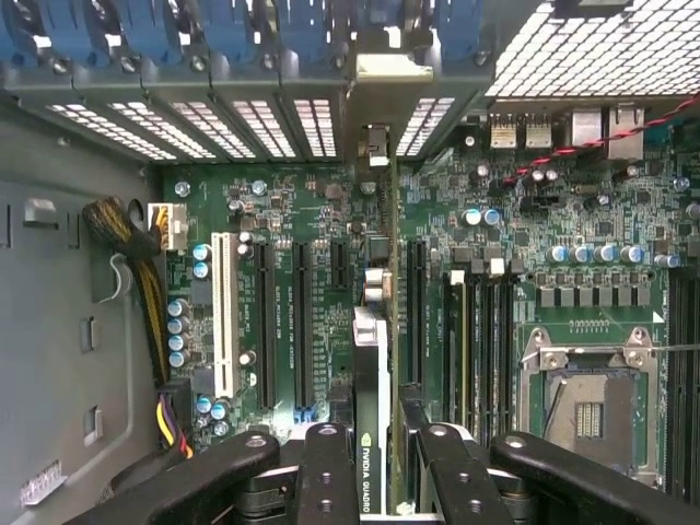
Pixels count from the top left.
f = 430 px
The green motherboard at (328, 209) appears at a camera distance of 0.234 m.
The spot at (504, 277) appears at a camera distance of 0.222 m.
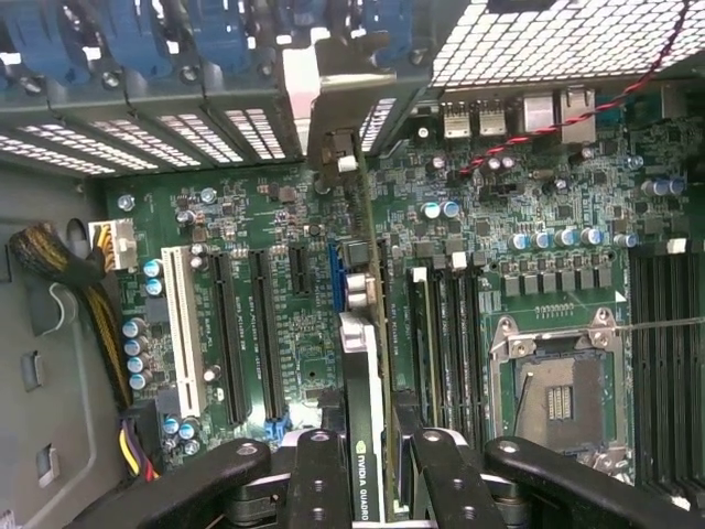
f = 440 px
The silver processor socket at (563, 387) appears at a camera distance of 0.241 m.
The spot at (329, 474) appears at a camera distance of 0.087 m.
